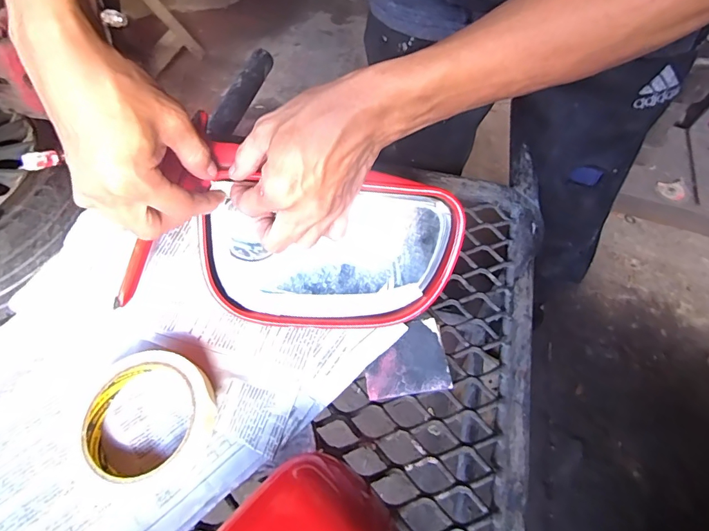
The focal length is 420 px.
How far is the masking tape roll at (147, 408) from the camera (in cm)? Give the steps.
Opposite edges: (84, 416), (217, 416)
Actual span ≈ 10.1 cm
Span in pixels = 217 - 84 = 133 px
Distance = focal length × actual span / span in pixels = 420 × 10.1 / 133 = 31.9 cm
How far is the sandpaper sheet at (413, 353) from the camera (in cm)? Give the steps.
Opposite edges: (364, 375), (447, 361)
Actual span ≈ 7.0 cm
Span in pixels = √((447 - 364)² + (375 - 361)²) = 84 px
Distance = focal length × actual span / span in pixels = 420 × 7.0 / 84 = 35.0 cm
